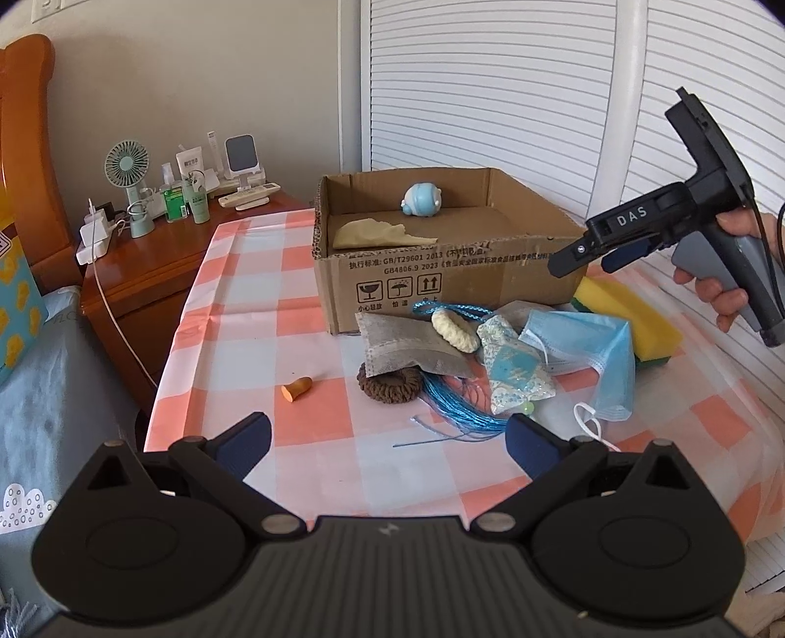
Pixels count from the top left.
Query: Could you work out the distance between the cardboard box at x=513, y=216 and the blue toy at x=423, y=198 in inches? No need to be exact. Say it as you would aloud.
Result: five inches
Query: Which is more close to camera, the grey pouch at x=396, y=342 or the cardboard box at x=513, y=216?
Result: the grey pouch
Query: Please work out how wide the blue toy at x=423, y=198 is. I need it in inches. No need to be exact. Say it as you would aloud.
Result: two inches
Query: Which one's nearer, the blue toy at x=423, y=198 or the pink-and-white checked cloth at x=251, y=331?
Result: the pink-and-white checked cloth
Query: Checking: how far is the orange earplug at x=295, y=388 from my camera right now in inches? No need to be exact. Say it as you would aloud.
Result: ten inches
